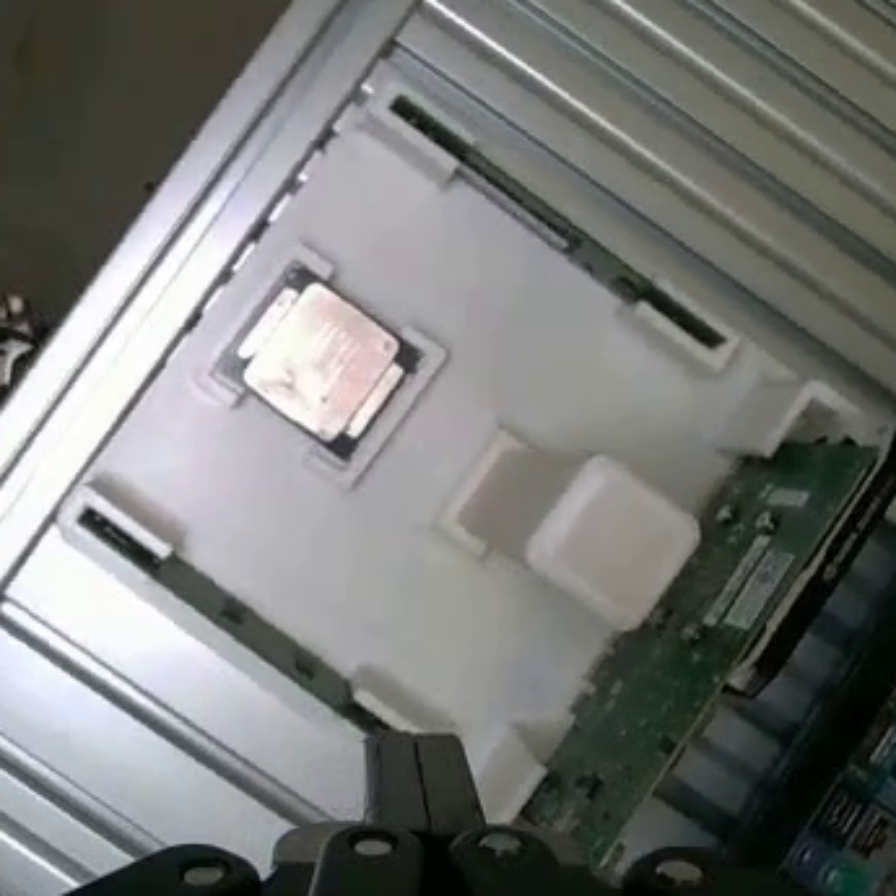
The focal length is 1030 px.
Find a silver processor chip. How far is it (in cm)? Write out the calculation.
Location: (320, 357)
Edges: (261, 318), (381, 405)
Size in pixels = sqrt((381 - 261)**2 + (405 - 318)**2) = 148 px
Real size ~ 4.9 cm
Distance from the camera = focal length * real size / size in pixels = 1030 * 4.9 / 148 = 34.1 cm
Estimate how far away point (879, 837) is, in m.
0.312
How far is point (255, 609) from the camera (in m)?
0.349
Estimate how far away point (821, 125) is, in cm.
37.3
